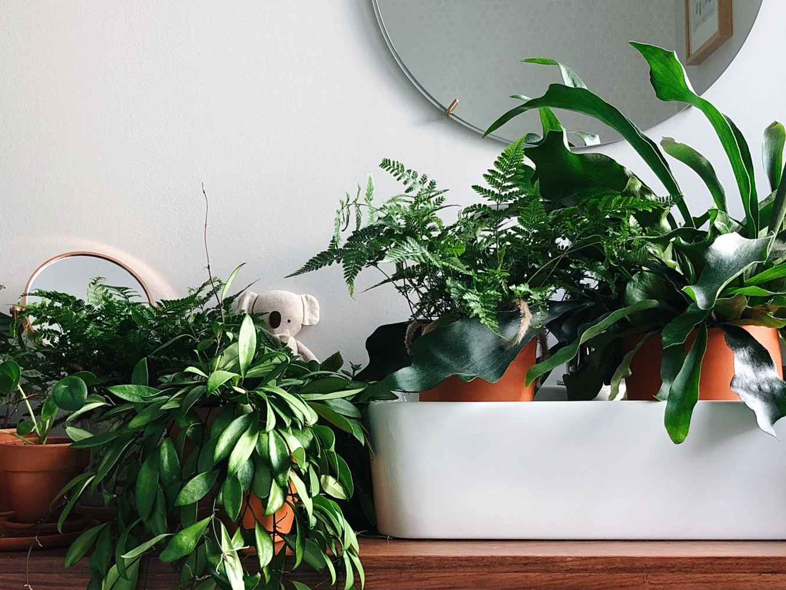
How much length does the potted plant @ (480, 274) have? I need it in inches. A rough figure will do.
17 in, roughly.
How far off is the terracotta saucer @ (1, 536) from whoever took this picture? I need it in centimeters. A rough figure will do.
I'd estimate 114 cm.
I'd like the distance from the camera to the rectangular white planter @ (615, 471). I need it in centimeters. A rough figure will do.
About 110 cm from the camera.
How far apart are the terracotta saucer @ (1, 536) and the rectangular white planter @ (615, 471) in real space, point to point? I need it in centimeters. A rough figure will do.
It's about 72 cm.
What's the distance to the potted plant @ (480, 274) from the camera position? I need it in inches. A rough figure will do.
43 in from the camera.
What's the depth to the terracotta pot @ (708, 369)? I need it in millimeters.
Looks like 1123 mm.
